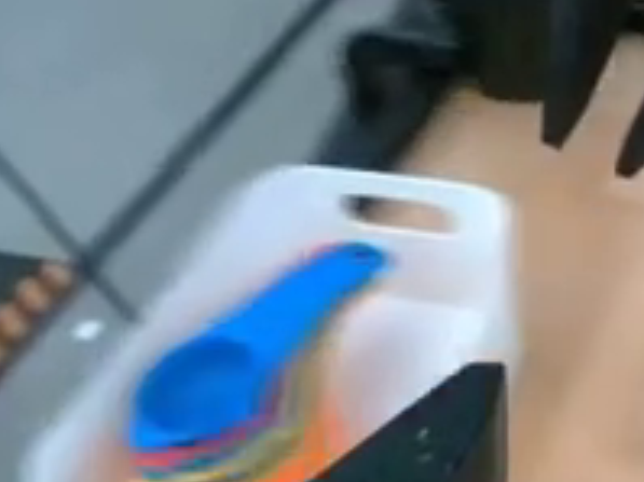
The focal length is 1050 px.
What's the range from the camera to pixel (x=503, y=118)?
65.3 cm
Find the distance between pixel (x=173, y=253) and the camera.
217.2 cm
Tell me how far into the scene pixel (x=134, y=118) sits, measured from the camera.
258.4 cm
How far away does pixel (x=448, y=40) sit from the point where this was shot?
67.4 cm
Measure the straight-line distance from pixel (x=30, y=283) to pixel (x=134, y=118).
55.5 cm
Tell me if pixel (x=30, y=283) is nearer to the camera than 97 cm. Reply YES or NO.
NO
